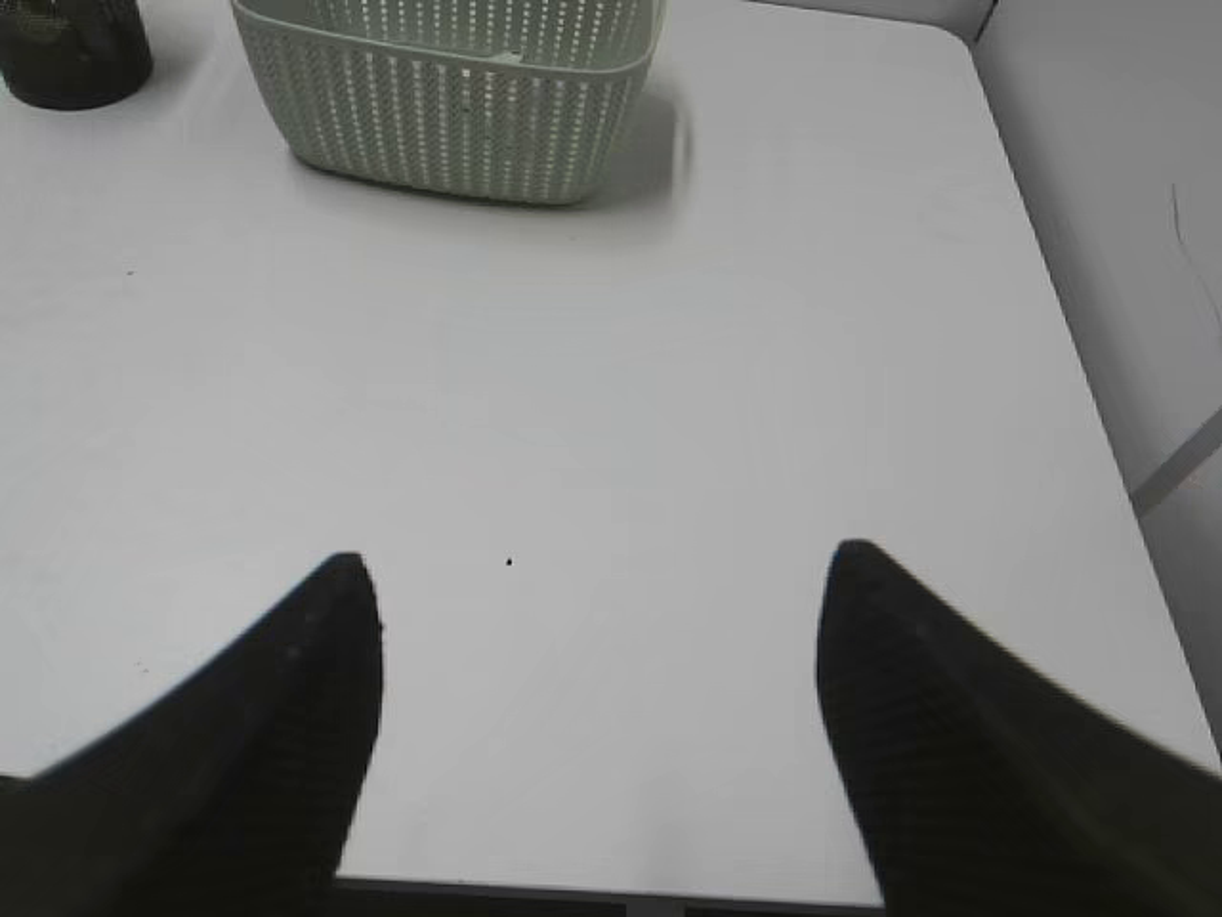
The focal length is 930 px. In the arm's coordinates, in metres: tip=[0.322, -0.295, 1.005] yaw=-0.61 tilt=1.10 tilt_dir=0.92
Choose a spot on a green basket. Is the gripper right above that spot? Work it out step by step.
Green basket: pixel (457, 86)
Where the gripper would land: below the picture
Error right in the picture ≈ -0.051 m
Error up in the picture ≈ 0.334 m
Picture right, in the arm's axes = (cos(yaw), sin(yaw)) = (cos(-0.61), sin(-0.61)) = (0.820, -0.573)
Picture up, in the arm's axes = (-sin(yaw), cos(yaw)) = (0.573, 0.820)
Move = error right · picture right + error up · picture up = -0.051 · (0.820, -0.573) + 0.334 · (0.573, 0.820) = (0.150, 0.303) m
New position = tip + move = (0.322, -0.295) + (0.150, 0.303) = (0.472, 0.008) m
Length of the move = √(0.150² + 0.303²) = 0.338 m
Lined up (within 0.02 m)? 0.338 ≥ 0.02, so no
